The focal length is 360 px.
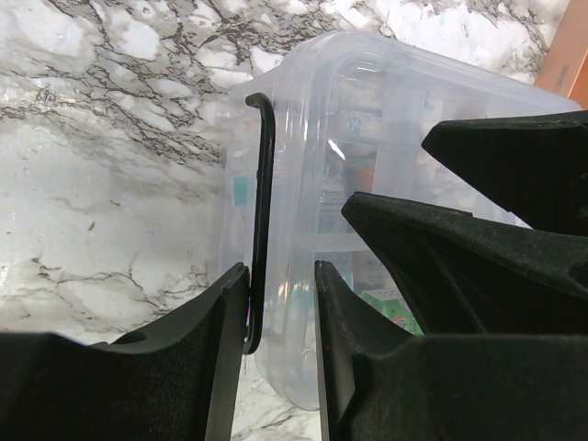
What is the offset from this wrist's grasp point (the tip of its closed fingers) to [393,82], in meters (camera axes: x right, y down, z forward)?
(0.048, -0.079, 0.002)

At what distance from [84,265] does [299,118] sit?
6.89 inches

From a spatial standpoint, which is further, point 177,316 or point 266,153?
point 266,153

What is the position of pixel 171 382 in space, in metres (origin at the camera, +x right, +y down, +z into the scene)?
(-0.022, 0.027, 0.061)

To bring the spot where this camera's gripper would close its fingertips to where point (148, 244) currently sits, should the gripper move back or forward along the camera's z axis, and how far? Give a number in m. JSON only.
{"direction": "forward", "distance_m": 0.093}

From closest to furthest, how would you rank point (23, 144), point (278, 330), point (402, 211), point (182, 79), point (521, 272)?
point (521, 272) < point (402, 211) < point (278, 330) < point (23, 144) < point (182, 79)

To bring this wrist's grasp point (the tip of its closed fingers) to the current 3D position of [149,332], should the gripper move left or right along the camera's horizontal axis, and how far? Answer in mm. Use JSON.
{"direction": "left", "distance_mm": 25}

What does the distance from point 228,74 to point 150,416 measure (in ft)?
0.76

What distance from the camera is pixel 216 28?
23.5 cm

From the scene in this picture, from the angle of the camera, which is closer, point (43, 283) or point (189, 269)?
point (43, 283)

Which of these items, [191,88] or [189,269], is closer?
[191,88]

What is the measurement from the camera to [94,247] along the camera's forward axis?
0.743 ft

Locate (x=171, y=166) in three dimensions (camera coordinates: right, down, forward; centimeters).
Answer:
(-8.4, -3.9, 23.9)

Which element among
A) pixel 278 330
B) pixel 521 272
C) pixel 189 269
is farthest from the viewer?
pixel 189 269

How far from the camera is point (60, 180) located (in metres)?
0.21

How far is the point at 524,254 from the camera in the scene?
0.277 ft

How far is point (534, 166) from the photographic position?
13.7cm

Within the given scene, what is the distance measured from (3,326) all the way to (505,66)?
1.622 feet

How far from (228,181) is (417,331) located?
153mm

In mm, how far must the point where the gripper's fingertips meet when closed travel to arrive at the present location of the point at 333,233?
27

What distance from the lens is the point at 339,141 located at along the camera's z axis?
143 mm

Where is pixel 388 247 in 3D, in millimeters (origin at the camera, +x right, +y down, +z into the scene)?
(31, 8, 124)

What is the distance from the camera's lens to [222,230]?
0.26 metres

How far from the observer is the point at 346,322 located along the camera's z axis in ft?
0.28

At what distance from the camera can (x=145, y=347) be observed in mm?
64

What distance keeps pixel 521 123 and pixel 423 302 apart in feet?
0.25

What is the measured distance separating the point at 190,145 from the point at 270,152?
0.427 feet
